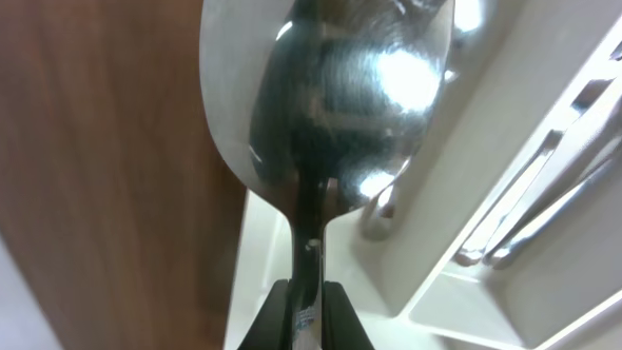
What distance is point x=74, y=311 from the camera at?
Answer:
40.6 centimeters.
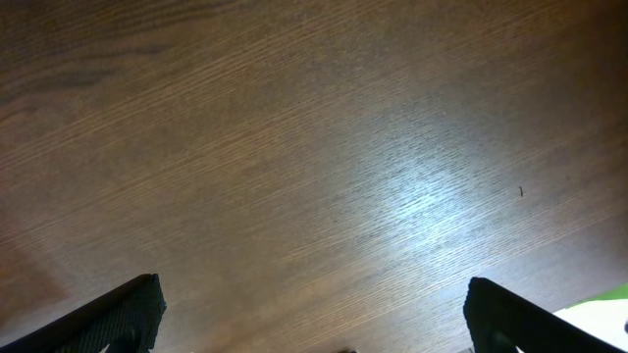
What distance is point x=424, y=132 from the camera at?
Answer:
25.1 centimeters.
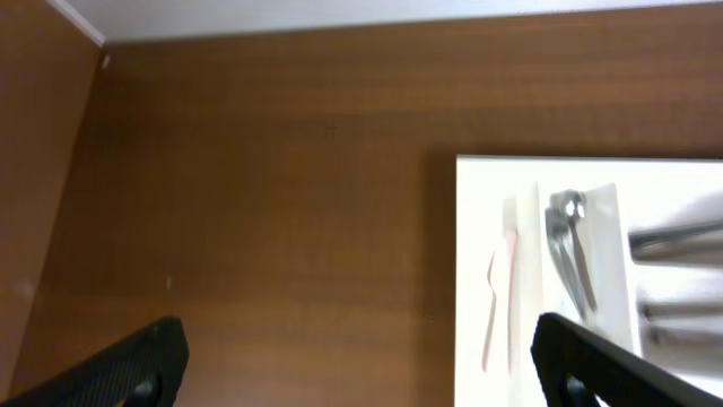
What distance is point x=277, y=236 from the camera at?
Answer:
49.3 centimeters.
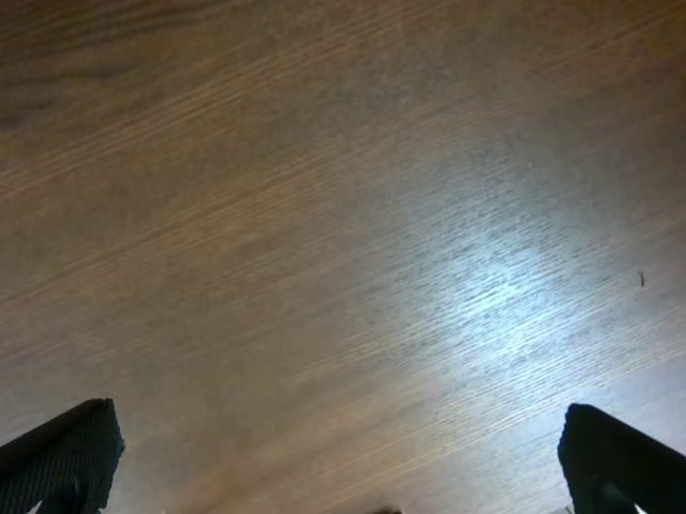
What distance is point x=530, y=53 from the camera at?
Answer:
22.9 centimeters.
